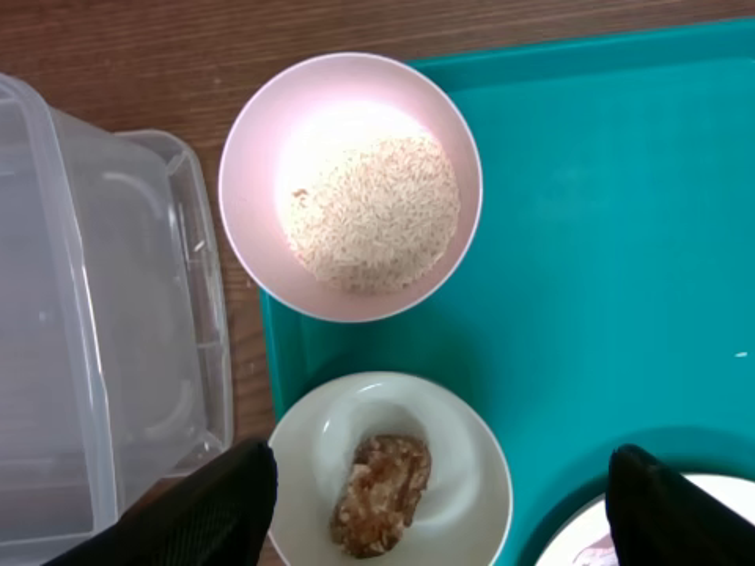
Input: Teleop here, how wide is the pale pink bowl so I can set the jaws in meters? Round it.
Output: 0.12 m.
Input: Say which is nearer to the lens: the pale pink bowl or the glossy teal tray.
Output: The pale pink bowl.
